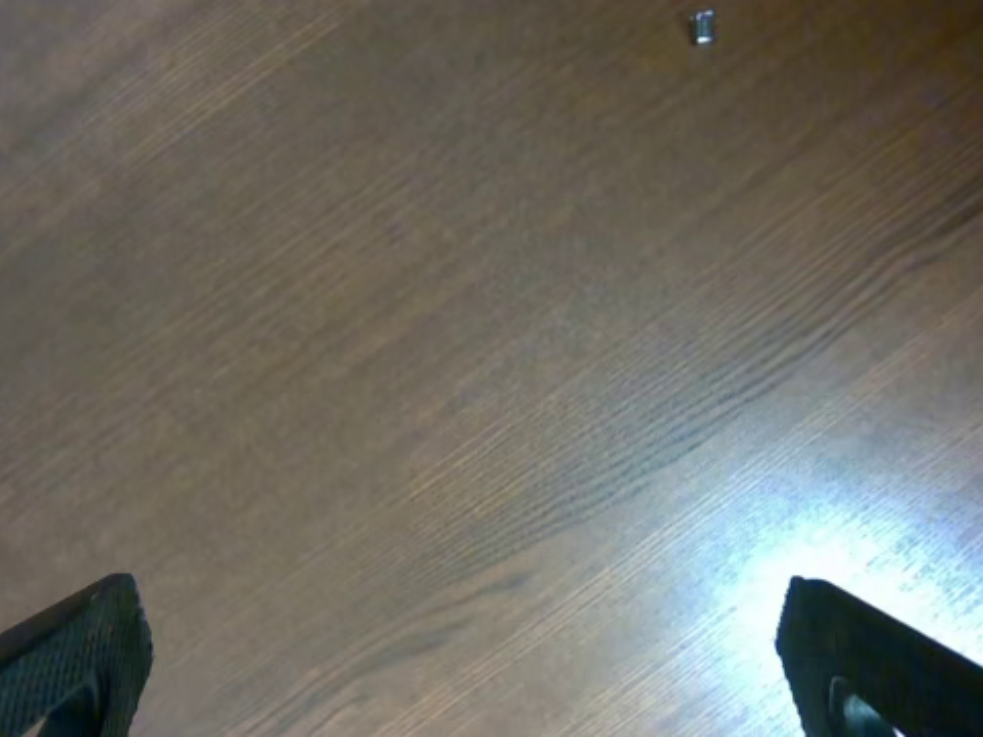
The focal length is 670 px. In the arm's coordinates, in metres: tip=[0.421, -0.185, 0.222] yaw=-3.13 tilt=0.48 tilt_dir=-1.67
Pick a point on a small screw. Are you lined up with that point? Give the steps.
Small screw: at (701, 29)
Where the gripper would land: (444, 460)
Gap right in the picture ≈ 0.131 m
Gap up in the picture ≈ 0.221 m
Picture right, in the arm's axes = (cos(yaw), sin(yaw)) = (cos(-3.13), sin(-3.13)) = (-1.000, -0.012)
Picture up, in the arm's axes = (-sin(yaw), cos(yaw)) = (0.012, -1.000)
Move = gap right × picture right + gap up × picture up = 0.131 × (-1.000, -0.012) + 0.221 × (0.012, -1.000) = (-0.128, -0.223) m
Target = tip + move = (0.421, -0.185) + (-0.128, -0.223) = (0.293, -0.408) m
Distance to move = √((-0.128)² + (-0.223)²) = 0.257 m
Lined up (within 0.02 m)? 0.257 ≥ 0.02, so no
